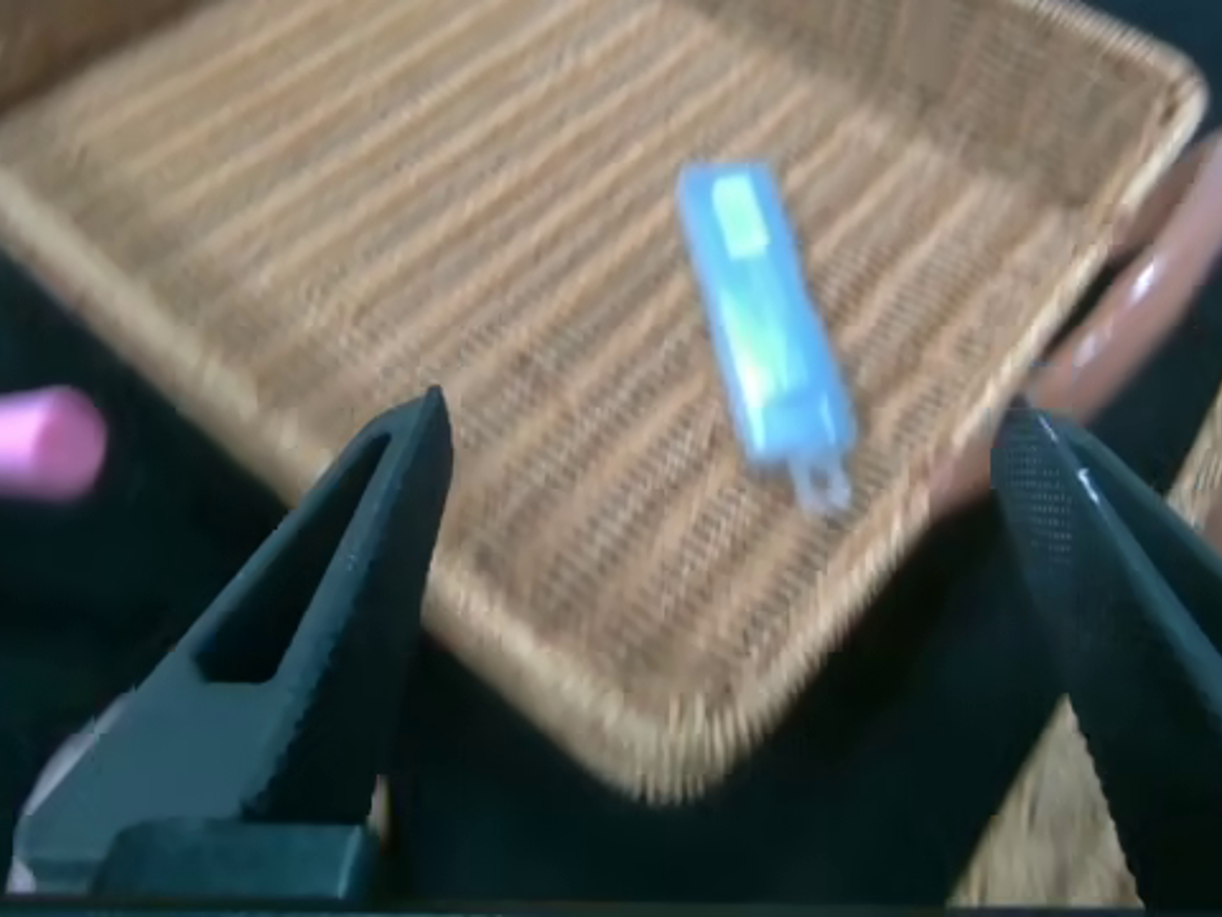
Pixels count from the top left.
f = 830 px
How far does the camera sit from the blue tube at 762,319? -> 27.1 centimeters
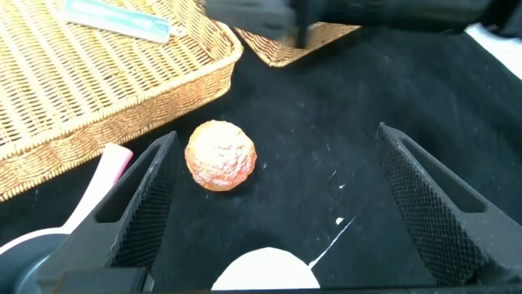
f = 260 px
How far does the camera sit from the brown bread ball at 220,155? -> 25.4 centimeters
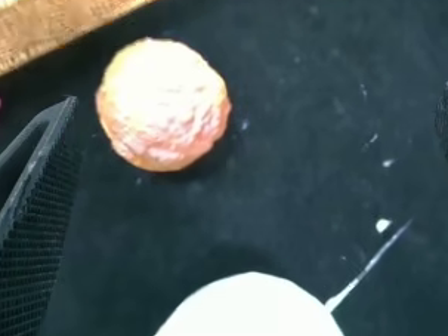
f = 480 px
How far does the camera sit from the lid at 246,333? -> 22.6 centimeters
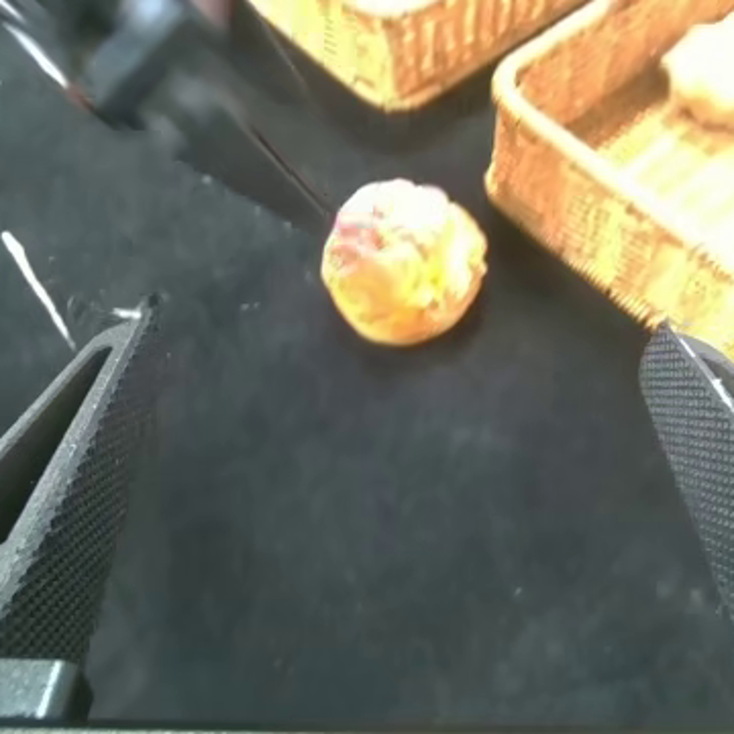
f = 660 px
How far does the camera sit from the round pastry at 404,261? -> 29.9 centimeters
